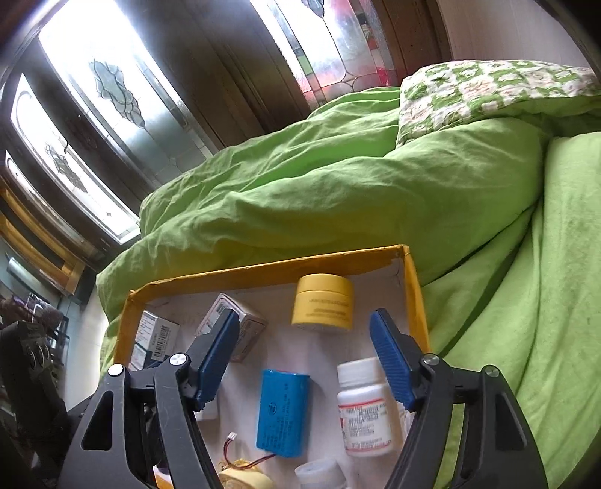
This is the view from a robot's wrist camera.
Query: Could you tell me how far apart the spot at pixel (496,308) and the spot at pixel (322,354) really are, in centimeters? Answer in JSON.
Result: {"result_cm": 12.7}
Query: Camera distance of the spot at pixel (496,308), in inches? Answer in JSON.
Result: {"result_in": 4.3}
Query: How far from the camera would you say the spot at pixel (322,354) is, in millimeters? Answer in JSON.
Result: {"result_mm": 153}
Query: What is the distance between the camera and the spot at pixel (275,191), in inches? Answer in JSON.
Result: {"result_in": 7.2}
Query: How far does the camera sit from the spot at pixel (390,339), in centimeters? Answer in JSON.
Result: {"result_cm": 8.8}
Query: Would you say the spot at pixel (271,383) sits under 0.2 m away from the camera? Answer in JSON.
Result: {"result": true}
